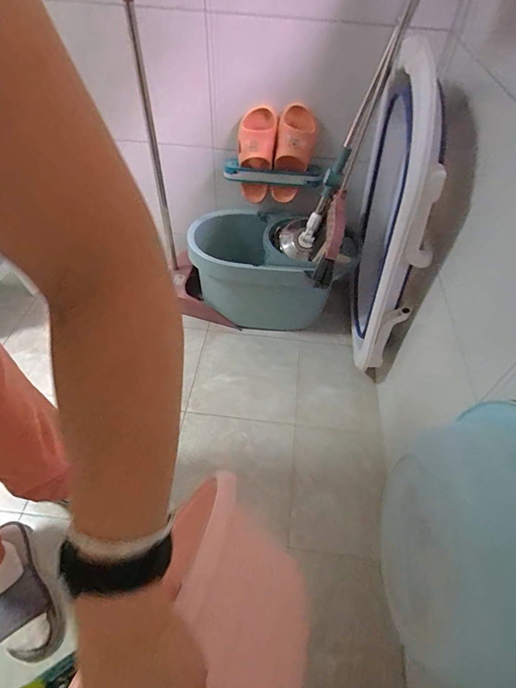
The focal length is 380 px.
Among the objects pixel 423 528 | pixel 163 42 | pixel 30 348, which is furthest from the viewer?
pixel 30 348

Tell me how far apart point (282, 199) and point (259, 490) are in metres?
0.809

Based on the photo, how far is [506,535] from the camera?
359mm

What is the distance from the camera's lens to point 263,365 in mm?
1160

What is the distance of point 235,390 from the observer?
110.1 centimetres

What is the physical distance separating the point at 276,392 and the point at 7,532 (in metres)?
0.703

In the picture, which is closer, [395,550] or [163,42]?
[395,550]

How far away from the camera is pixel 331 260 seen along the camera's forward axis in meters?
0.988

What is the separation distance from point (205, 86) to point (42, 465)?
0.975 m

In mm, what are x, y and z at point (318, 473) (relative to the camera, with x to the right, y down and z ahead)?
(152, 326, 955)

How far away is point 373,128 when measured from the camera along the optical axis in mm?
915

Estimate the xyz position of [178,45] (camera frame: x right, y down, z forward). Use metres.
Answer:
(-0.202, -0.762, 0.965)

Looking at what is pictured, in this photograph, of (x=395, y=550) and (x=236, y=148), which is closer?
(x=395, y=550)

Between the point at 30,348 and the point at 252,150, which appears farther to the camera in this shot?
the point at 30,348

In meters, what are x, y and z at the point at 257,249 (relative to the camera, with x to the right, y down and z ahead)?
(-0.002, -0.306, 1.232)

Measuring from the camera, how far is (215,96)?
1.000 metres

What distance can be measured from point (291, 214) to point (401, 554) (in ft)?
3.018

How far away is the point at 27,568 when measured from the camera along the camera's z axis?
0.786 m

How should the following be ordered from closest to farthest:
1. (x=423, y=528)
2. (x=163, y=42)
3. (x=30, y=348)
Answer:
(x=423, y=528)
(x=163, y=42)
(x=30, y=348)

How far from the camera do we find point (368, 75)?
0.861 metres

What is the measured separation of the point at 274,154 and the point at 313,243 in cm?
25.8

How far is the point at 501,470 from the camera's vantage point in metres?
0.375

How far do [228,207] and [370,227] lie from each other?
0.430 meters
